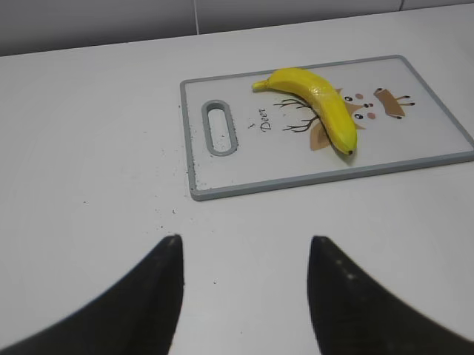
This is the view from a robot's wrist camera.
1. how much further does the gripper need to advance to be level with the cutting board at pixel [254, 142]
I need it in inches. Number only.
13.8
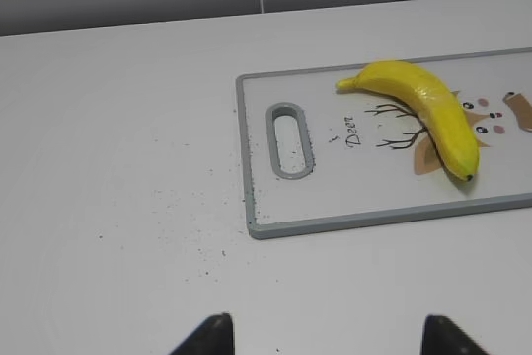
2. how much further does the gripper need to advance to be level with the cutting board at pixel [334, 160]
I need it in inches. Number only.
13.7
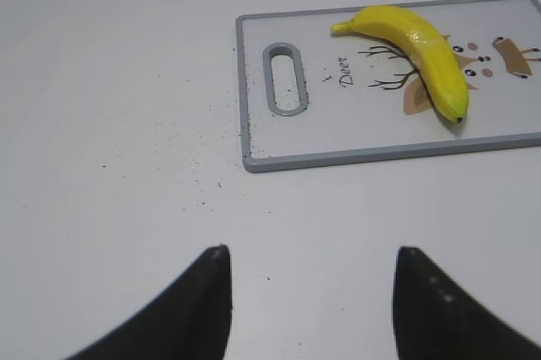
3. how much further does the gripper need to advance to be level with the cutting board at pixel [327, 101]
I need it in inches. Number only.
13.5
